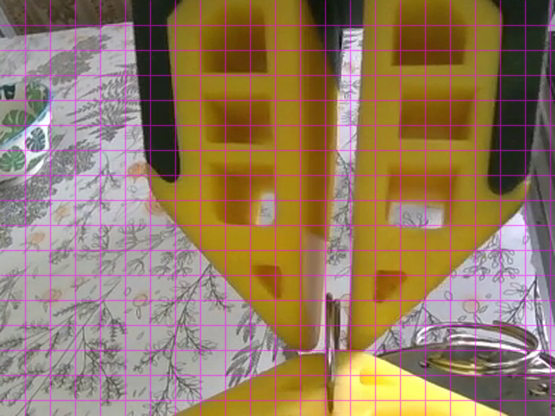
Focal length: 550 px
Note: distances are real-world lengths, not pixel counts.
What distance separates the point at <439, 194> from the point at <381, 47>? My estimate is 2.6 centimeters.
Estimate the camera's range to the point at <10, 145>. The depth is 44.0 centimeters.
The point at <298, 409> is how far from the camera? Depth: 7.3 centimeters.
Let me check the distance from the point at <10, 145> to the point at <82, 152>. Best guess: 7.4 centimeters.
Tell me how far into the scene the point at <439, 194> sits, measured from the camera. 8.8 centimeters from the camera.
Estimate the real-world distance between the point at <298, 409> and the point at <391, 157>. It's about 3.7 centimeters.
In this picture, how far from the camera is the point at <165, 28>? It's roughly 8.4 centimeters from the lens.
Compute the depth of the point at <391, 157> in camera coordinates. About 8.0 centimeters from the camera.
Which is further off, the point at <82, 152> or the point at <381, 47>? The point at <82, 152> is the more distant one.
